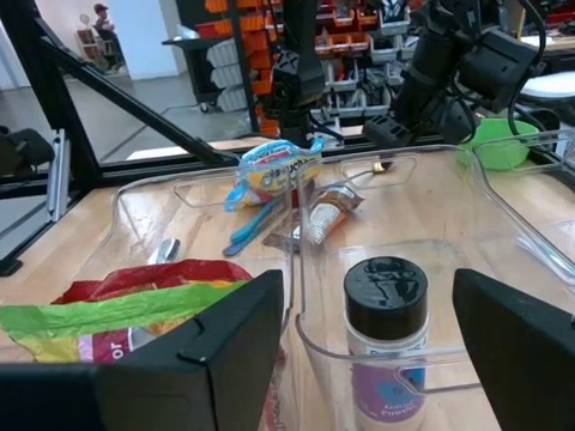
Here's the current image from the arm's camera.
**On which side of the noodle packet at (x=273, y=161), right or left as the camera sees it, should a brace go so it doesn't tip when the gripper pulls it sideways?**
right

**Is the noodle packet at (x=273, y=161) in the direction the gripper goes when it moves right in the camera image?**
no

